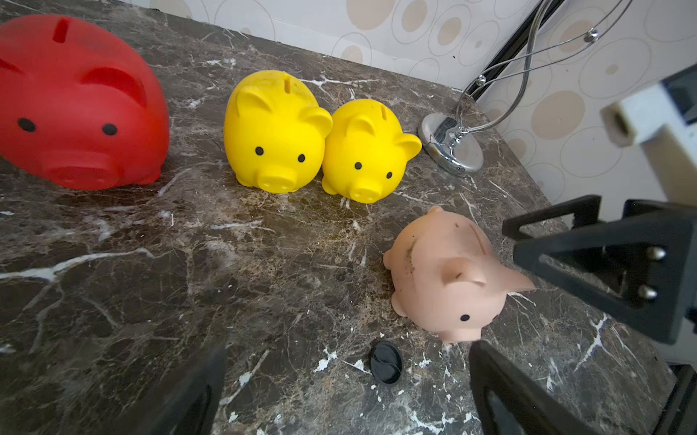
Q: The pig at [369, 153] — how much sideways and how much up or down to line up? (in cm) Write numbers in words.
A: two centimetres right; three centimetres up
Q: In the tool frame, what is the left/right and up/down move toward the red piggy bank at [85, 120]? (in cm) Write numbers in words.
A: seventeen centimetres left; seven centimetres up
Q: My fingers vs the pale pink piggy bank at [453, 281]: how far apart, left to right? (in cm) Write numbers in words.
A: nine centimetres right
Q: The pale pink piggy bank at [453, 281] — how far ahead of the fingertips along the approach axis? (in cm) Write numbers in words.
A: nine centimetres
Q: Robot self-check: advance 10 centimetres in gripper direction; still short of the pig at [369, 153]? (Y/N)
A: Y
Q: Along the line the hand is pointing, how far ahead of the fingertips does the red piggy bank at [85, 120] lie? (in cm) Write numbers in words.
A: ten centimetres
